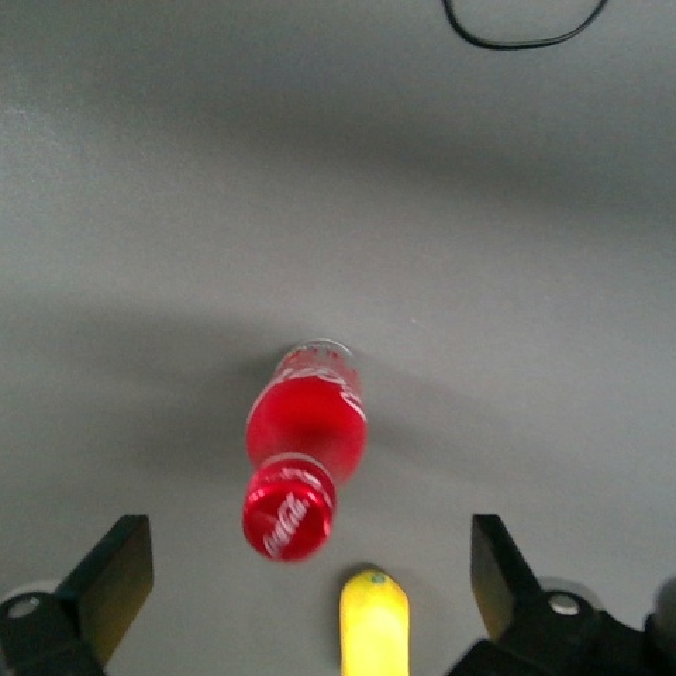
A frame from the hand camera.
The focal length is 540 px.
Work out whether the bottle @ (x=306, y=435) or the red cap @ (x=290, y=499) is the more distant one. The bottle
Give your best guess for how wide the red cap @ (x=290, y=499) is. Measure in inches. 1.0 inches
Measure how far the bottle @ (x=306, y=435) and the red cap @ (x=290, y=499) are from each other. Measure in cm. 4.7 centimeters
